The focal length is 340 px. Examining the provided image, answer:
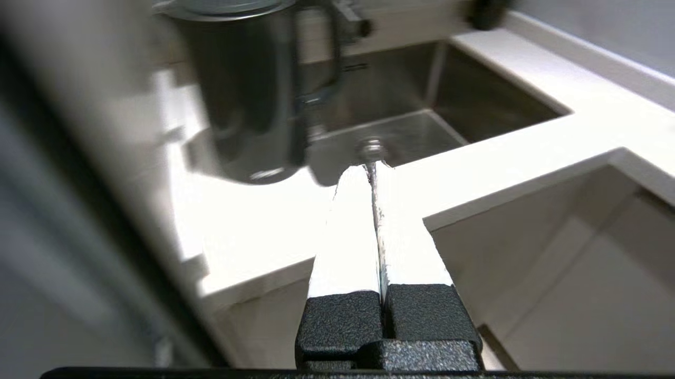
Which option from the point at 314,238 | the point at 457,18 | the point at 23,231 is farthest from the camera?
the point at 457,18

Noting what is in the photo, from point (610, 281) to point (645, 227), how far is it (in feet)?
0.477

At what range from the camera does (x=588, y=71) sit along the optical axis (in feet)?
2.313

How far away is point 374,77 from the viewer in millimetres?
804

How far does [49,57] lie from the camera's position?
0.575ft

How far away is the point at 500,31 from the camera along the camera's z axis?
83.7cm

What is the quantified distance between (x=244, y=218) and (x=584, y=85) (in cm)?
69.4

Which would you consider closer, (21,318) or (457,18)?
(21,318)

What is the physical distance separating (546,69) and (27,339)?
0.872m

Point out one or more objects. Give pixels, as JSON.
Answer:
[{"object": "kettle", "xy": [248, 89]}]

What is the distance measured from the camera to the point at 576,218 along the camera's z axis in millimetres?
657

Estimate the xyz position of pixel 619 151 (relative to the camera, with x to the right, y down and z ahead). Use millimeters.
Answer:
(456, -69, 552)

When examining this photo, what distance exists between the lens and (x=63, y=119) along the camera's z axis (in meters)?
0.191

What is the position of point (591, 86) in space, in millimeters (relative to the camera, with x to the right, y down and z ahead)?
(500, -213, 671)

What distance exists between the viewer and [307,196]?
0.481 m

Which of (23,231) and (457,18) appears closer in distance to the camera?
(23,231)

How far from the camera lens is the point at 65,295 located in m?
0.167

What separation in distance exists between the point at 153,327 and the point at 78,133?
15.1 centimetres
